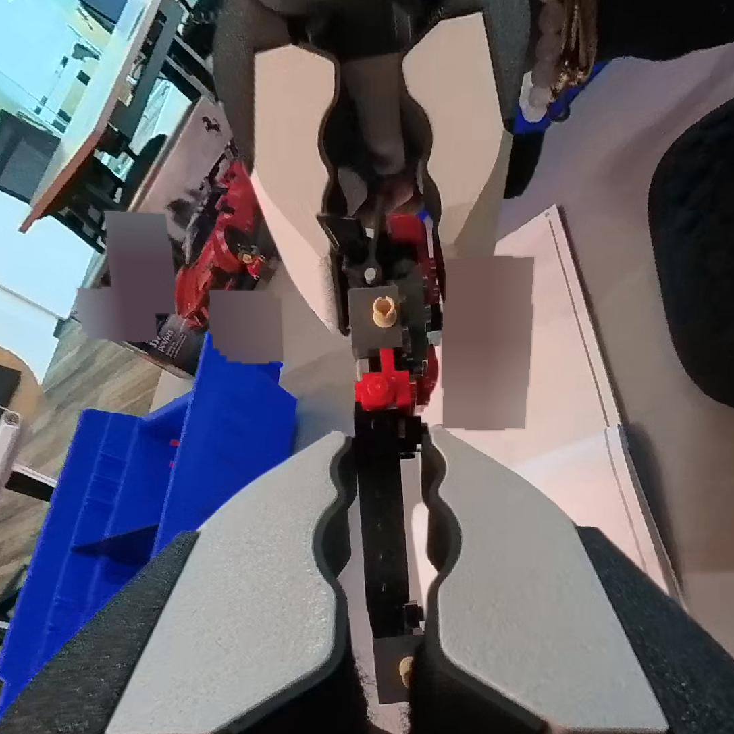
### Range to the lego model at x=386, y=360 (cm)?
around 13.4 centimeters

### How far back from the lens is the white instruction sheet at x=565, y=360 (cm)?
around 31.8 centimeters

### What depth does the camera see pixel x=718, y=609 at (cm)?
around 19.8 centimeters

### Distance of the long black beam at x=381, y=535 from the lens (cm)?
around 12.7 centimeters

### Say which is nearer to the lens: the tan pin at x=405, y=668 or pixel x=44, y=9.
the tan pin at x=405, y=668

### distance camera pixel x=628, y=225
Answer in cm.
around 34.1 centimeters

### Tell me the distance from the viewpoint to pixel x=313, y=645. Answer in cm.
around 6.8 centimeters

